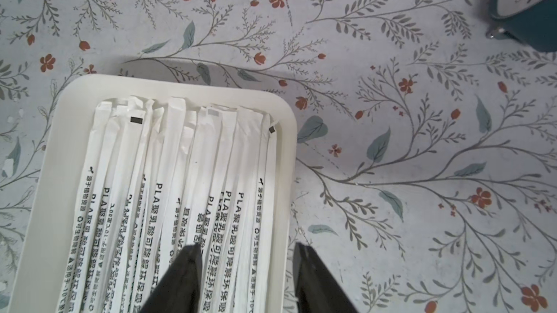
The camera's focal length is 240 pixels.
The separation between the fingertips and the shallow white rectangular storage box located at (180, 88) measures 15 cm.
